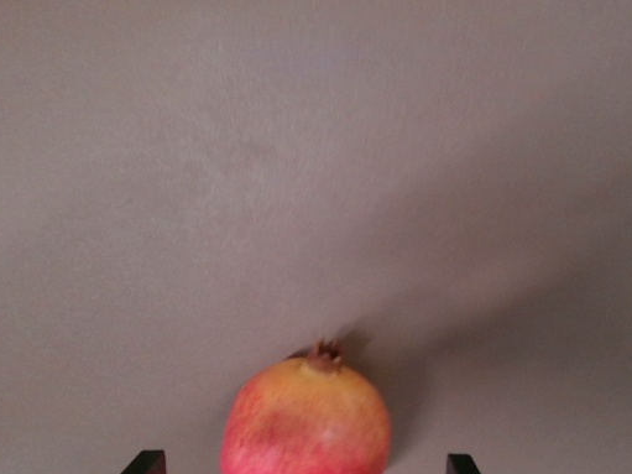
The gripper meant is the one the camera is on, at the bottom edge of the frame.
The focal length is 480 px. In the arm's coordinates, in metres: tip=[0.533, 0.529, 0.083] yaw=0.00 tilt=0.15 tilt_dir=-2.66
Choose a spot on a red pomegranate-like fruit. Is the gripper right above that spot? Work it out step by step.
Red pomegranate-like fruit: at (307, 438)
Where the gripper would land: (323, 427)
Gap right in the image ≈ -0.006 m
Gap up in the image ≈ -0.004 m
Image right, in the arm's axes = (cos(yaw), sin(yaw)) = (cos(0.00), sin(0.00)) = (1.000, 0.000)
Image up, in the arm's axes = (-sin(yaw), cos(yaw)) = (0.000, 1.000)
Move = gap right · image right + gap up · image up = -0.006 · (1.000, 0.000) + (-0.004) · (0.000, 1.000) = (-0.006, -0.004) m
New position = tip + move = (0.533, 0.529) + (-0.006, -0.004) = (0.527, 0.525) m
Length of the move = √((-0.006)² + (-0.004)²) = 0.007 m
Lined up (within 0.02 m)? 0.007 < 0.02, so yes
